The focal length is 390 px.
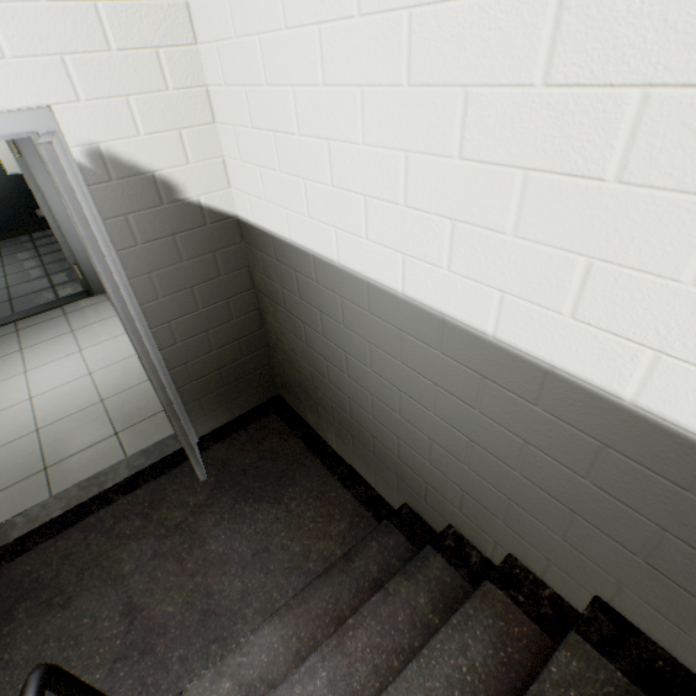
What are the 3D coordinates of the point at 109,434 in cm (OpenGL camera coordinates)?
(-190, -69, -307)

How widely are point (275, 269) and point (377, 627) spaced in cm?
186

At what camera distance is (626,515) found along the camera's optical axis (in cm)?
116

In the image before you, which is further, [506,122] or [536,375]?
[536,375]

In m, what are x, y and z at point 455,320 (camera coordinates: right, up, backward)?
(0.37, 0.09, -1.37)

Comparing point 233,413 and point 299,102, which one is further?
point 233,413

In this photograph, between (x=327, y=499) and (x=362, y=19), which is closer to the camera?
(x=362, y=19)

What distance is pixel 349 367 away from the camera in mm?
2122

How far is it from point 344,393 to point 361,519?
2.58ft

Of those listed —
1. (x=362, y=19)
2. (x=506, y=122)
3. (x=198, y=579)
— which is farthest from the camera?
(x=198, y=579)

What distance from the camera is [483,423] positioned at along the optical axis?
1.47 m

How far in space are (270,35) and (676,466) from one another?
1.90 metres

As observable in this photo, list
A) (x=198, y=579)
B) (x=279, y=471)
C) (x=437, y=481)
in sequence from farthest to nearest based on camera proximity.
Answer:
(x=279, y=471), (x=198, y=579), (x=437, y=481)

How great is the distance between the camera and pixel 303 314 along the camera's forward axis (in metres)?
2.29

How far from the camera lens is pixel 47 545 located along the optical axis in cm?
236

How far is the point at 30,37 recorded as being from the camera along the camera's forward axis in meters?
1.56

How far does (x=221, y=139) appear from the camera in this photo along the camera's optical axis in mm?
2171

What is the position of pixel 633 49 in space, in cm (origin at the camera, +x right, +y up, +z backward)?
(52, 54, -74)

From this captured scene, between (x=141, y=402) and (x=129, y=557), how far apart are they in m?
1.41

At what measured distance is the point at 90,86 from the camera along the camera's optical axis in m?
1.74

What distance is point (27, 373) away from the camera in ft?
12.4

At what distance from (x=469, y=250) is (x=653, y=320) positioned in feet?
1.62

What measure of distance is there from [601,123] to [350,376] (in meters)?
1.55
